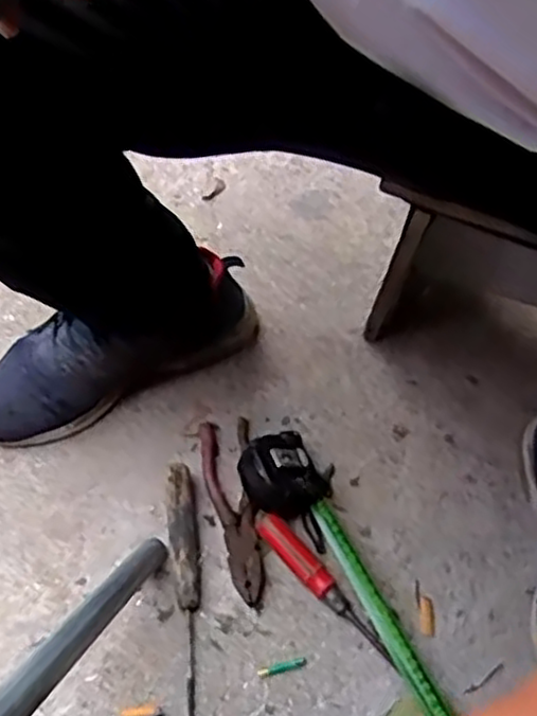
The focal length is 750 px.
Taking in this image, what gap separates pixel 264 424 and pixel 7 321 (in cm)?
28.9

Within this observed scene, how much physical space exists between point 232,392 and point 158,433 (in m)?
0.084

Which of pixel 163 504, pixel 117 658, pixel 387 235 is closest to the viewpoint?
pixel 117 658

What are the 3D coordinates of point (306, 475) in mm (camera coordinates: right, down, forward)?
(34, 105, 663)

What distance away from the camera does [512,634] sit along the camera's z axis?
2.054 ft

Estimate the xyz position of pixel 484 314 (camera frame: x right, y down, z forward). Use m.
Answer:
(0.231, -0.046, 0.809)

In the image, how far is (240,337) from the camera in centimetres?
76.3

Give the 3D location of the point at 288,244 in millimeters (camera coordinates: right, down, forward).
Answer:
(23, -126, 855)

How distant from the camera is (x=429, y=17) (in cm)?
30.9

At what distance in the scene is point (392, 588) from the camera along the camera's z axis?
652 mm

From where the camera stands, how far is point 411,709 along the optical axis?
1.896ft

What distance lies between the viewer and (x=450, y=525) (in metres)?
0.682

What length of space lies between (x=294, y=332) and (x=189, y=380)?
122mm

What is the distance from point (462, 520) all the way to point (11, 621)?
0.409 meters

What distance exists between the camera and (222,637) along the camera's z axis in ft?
2.064

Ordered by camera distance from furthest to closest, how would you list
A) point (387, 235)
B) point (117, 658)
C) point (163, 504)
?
point (387, 235) → point (163, 504) → point (117, 658)

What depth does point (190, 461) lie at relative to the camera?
2.287 feet

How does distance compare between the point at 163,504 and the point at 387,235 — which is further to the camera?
the point at 387,235

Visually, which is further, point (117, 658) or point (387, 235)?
point (387, 235)

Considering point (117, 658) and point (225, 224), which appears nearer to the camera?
point (117, 658)

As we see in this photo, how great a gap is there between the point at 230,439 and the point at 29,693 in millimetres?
334

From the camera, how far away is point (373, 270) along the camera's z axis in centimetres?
83.5

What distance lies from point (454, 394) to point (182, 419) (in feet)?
0.894
